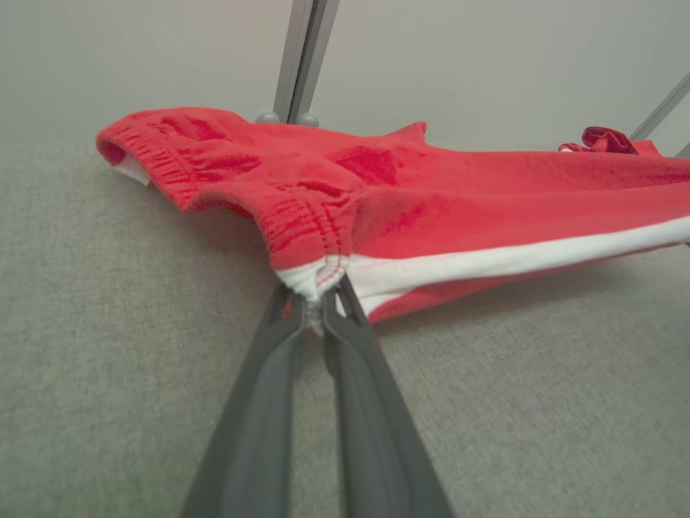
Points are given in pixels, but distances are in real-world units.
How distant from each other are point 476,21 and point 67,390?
70.3 cm

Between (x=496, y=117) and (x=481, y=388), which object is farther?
(x=496, y=117)

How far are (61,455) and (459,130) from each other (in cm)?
80.1

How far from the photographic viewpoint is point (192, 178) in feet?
0.531

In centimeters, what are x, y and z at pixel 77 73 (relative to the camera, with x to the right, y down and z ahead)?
(-32.1, -22.4, 38.9)

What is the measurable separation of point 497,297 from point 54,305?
0.706ft

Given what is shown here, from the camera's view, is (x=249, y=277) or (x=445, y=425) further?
(x=249, y=277)

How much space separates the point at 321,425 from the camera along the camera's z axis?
0.428 feet

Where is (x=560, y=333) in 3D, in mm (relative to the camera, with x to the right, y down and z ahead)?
(119, 41, 202)

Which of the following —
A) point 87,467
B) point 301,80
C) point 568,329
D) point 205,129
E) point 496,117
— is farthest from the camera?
point 496,117

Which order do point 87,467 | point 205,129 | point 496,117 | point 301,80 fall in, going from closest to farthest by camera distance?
1. point 87,467
2. point 205,129
3. point 301,80
4. point 496,117

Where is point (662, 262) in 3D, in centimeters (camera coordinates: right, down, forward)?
(26.6, 0.3, 30.3)

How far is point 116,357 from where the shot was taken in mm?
125

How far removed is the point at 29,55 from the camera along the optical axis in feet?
1.168

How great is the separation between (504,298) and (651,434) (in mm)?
91

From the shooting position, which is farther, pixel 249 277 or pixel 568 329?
pixel 568 329

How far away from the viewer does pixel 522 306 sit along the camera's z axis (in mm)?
206

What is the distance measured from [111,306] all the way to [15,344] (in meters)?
0.033

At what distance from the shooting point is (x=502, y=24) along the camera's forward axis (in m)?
0.597

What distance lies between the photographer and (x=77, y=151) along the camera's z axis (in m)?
0.209

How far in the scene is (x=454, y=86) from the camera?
0.659 meters

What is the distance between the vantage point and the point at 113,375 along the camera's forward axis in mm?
121

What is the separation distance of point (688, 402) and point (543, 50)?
0.704m
